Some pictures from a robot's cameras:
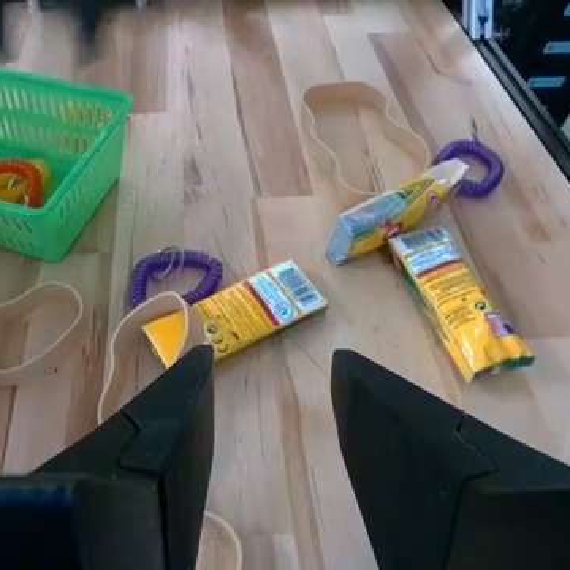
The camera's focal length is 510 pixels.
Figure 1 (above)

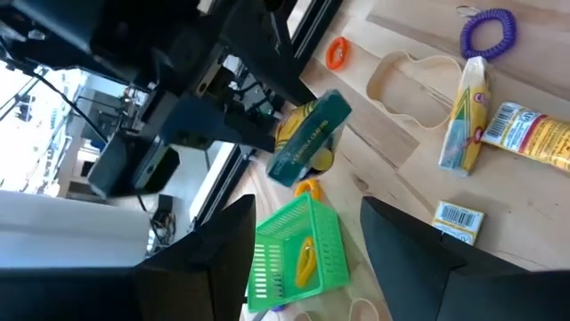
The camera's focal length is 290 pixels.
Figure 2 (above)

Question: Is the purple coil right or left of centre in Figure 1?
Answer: left

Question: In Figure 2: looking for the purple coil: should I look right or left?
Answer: right

